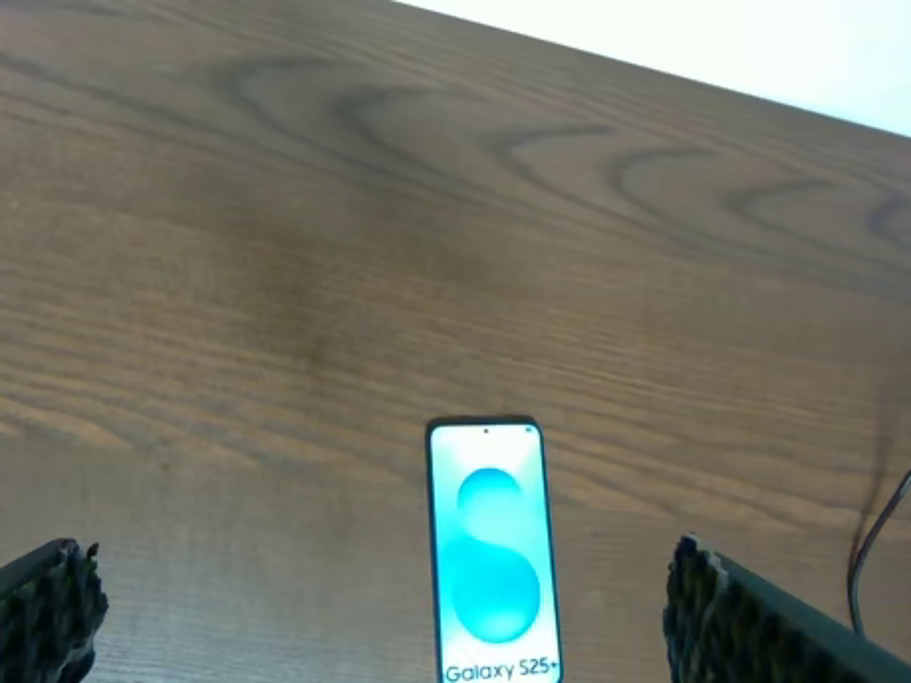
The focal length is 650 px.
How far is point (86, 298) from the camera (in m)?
0.381
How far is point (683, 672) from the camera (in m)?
0.098
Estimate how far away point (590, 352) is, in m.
0.442
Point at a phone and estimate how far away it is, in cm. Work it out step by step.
Location: (497, 624)
Edge pixels: (431, 558), (552, 551)
Size in the image = √((552 − 431)² + (558 − 551)²) = 121 px
Physical size ≈ 7.5 cm
Distance from the camera = focal length × physical size ÷ size in the image = 650 × 7.5 ÷ 121 = 40.3 cm
